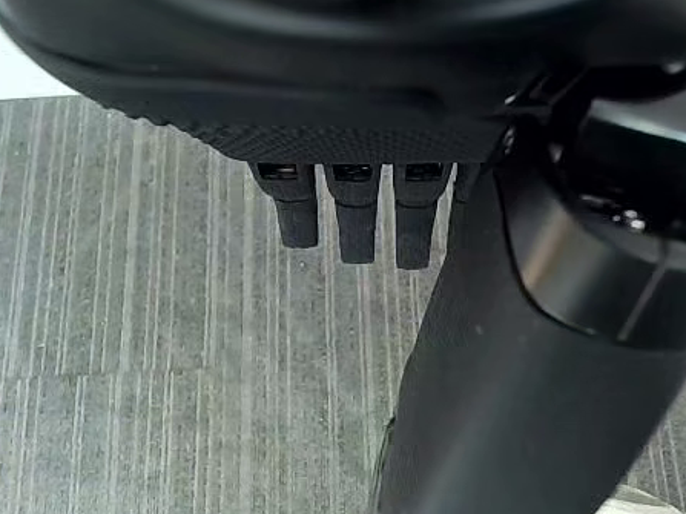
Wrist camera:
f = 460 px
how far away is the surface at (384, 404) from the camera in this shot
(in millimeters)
593 mm

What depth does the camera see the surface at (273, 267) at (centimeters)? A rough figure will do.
63 cm

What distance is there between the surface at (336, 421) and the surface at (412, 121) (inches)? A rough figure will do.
23 in

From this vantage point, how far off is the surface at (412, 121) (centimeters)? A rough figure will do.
6 cm

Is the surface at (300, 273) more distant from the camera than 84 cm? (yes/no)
no

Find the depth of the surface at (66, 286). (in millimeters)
661 mm

